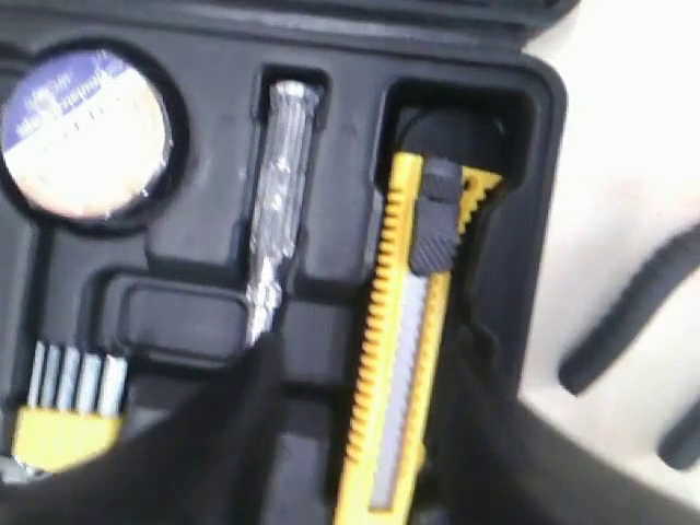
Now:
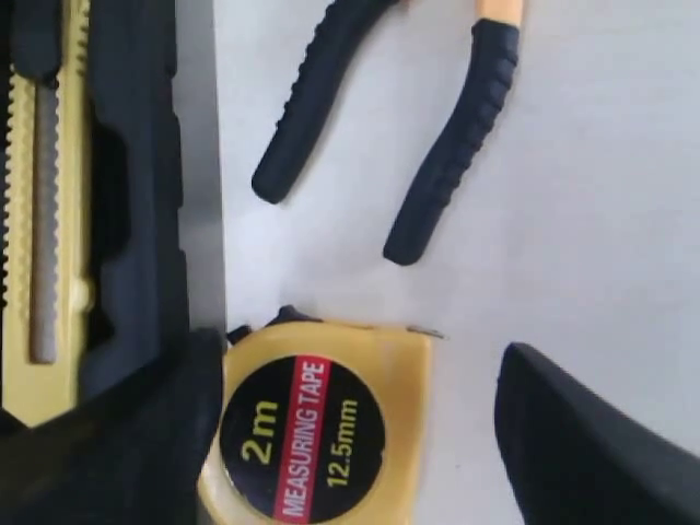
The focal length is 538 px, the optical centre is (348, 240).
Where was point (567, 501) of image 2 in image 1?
on the gripper
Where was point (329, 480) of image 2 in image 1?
out of view
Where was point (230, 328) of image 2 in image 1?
hidden
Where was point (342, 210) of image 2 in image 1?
[623, 405]
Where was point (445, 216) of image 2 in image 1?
out of view
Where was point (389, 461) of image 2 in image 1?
out of view
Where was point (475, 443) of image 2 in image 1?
out of view
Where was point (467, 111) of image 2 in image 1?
out of view
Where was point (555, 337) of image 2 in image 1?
out of view
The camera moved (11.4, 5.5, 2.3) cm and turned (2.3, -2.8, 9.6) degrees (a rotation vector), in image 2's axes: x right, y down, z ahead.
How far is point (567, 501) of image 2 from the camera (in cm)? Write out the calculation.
Match in image 1: it moves with the camera, so can't triangulate
Depth ≈ 8.7 cm
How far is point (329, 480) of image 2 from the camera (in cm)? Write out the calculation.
Match in image 1: out of view, so can't triangulate
Depth ≈ 13.5 cm
